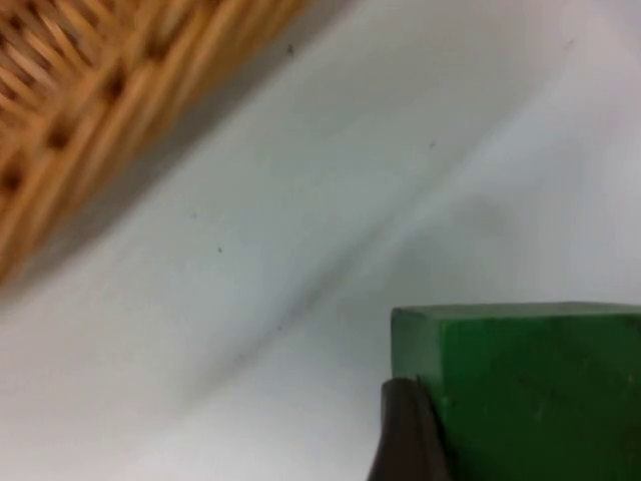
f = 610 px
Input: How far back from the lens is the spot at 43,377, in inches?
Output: About 6.2 inches.
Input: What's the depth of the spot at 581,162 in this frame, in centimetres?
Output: About 16.9 centimetres.
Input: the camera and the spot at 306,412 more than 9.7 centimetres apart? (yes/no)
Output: Yes.
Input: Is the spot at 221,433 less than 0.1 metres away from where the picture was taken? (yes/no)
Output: No.
